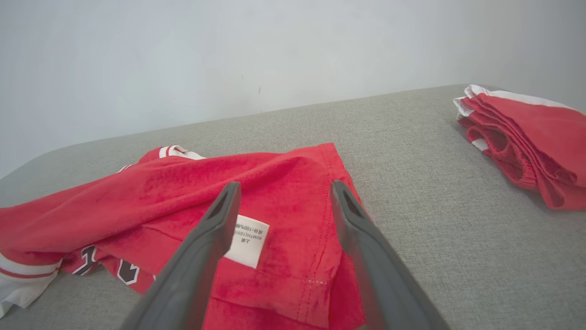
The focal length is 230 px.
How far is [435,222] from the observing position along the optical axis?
0.178 m

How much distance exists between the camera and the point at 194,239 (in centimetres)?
7.4

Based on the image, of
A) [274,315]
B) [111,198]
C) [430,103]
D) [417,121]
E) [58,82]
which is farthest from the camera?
[58,82]

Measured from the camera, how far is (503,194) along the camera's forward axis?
187 mm

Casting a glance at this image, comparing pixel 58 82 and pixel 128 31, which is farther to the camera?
pixel 58 82

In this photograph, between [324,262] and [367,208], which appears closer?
[324,262]

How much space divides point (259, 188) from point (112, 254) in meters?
0.128

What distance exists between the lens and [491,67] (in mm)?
489

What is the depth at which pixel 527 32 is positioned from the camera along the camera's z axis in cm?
44.0

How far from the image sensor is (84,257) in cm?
18.8

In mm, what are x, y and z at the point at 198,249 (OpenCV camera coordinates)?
(-30, 21, 71)

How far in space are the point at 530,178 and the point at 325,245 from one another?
177 mm

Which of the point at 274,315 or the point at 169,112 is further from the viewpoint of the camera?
the point at 169,112

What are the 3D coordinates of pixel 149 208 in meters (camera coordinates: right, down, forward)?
(-0.115, 0.021, 0.178)

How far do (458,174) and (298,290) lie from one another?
188 millimetres

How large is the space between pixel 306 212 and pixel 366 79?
46.4 cm

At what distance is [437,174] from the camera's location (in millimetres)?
215

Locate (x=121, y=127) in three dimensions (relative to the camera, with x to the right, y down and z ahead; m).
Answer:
(-0.487, -0.154, 0.624)

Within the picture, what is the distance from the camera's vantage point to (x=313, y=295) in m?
0.127

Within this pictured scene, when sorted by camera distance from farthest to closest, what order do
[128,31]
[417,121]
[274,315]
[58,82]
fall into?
[58,82] → [128,31] → [417,121] → [274,315]

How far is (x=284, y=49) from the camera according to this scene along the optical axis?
1.614 feet

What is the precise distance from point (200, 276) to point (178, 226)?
12.3cm

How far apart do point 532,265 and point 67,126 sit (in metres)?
0.972
